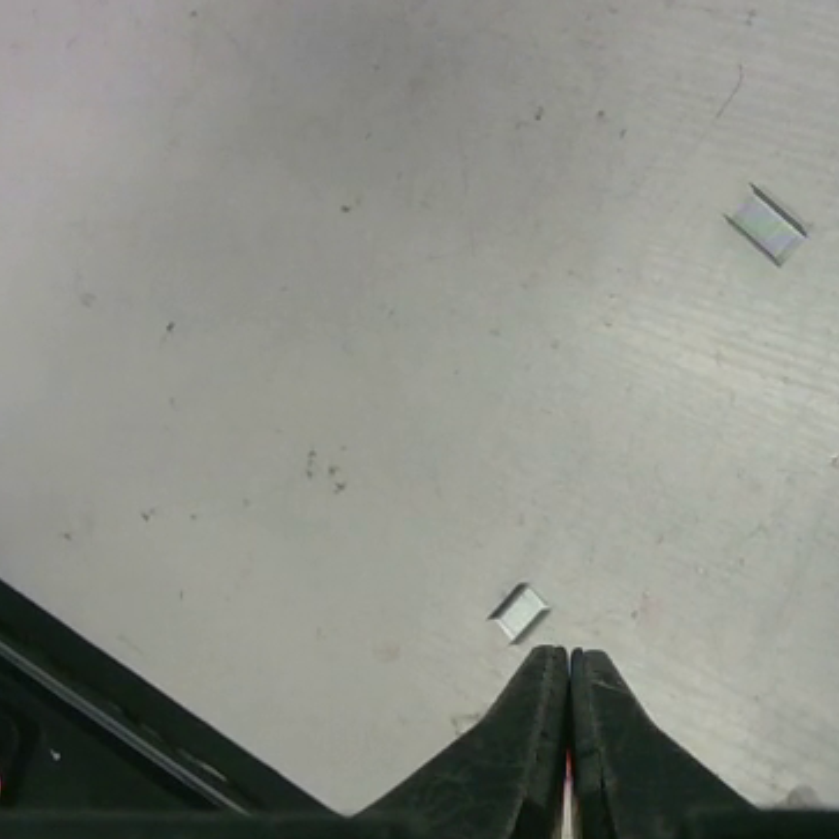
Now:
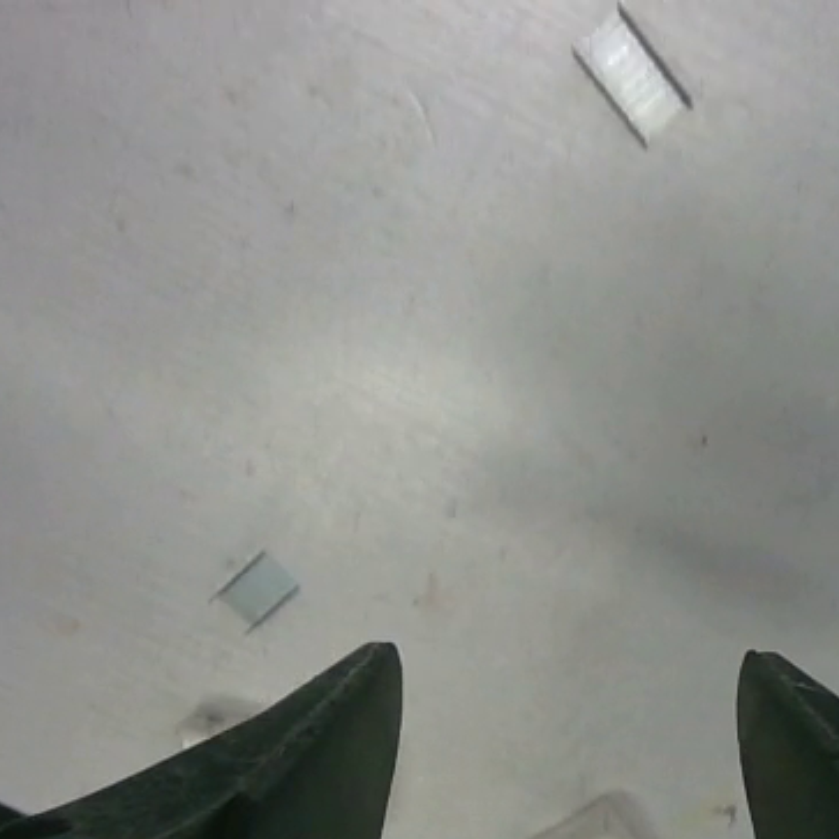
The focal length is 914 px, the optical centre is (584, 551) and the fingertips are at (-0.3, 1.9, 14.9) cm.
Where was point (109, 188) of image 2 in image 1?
[453, 351]
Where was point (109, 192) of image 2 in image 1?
[452, 354]
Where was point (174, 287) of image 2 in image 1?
[483, 404]
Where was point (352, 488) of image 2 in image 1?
[590, 530]
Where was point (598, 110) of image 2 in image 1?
[746, 249]
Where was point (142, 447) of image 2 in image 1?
[454, 511]
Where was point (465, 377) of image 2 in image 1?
[668, 438]
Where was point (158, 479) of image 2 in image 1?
[461, 533]
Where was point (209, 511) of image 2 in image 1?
[492, 554]
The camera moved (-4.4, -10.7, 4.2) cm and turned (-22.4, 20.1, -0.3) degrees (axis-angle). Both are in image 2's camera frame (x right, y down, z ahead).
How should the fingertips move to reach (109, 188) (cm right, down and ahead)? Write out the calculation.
In image 1: (453, 351)
Lens distortion: small
Without the rotation = (453, 351) rotated by (22.4, -20.1, 0.3) degrees = (21, -154)
Disparity in y = -154 − 188 = -342 px
Pixels from centre = -154 − 551 = -705 px
Depth = (focal length × move down − pixels from centre × move ahead) ÷ disparity = (914 × (-10.7) − (-705) × 4.2) ÷ (-342) = (-9779.8 − (-2961)) ÷ (-342) = -6818.8 ÷ (-342) = 19.9 cm
Right of the camera ≈ -10.5 cm
Down from the camera ≈ -8.0 cm
From the fingertips = (right, down, depth) − fingertips = (-10.5, -8.0, 19.9) − (-0.3, 1.9, 14.9) = (-10.2, -9.9, 5.0) cm
Between the fingers? no
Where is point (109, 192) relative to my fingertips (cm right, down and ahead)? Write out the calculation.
In image 1: (452, 354)
Lens distortion: small
Without the rotation = (452, 354) rotated by (22.4, -20.1, 0.3) degrees = (20, -150)
Disparity in y = -150 − 192 = -342 px
Pixels from centre = -150 − 551 = -701 px
Depth = (focal length × move down − pixels from centre × move ahead) ÷ disparity = (914 × (-10.7) − (-701) × 4.2) ÷ (-342) = (-9779.8 − (-2944.2)) ÷ (-342) = -6835.6 ÷ (-342) = 20.0 cm
Right of the camera ≈ -10.5 cm
Down from the camera ≈ -8.0 cm
From the fingertips = (right, down, depth) − fingertips = (-10.5, -8.0, 20.0) − (-0.3, 1.9, 14.9) = (-10.2, -9.9, 5.1) cm
Between the fingers? no
